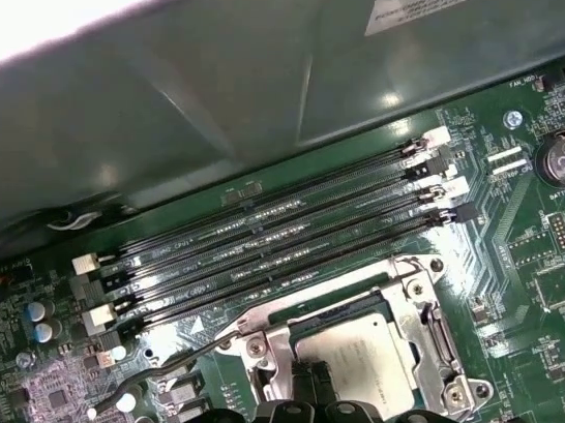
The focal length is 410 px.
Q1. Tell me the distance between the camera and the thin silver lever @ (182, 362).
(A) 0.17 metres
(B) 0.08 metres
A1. A

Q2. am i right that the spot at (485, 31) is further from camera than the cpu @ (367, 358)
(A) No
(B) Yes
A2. A

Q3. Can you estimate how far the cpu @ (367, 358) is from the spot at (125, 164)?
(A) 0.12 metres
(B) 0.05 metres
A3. A

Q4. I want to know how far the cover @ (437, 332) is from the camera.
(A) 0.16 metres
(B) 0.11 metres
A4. A

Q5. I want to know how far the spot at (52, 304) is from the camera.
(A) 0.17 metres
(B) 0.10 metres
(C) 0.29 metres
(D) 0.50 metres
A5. A

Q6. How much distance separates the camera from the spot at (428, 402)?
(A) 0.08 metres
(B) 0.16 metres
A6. B

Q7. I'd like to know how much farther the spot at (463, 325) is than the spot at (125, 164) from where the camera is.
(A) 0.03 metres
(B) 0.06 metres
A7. B

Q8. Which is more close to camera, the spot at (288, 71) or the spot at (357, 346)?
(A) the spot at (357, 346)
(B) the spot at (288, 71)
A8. B

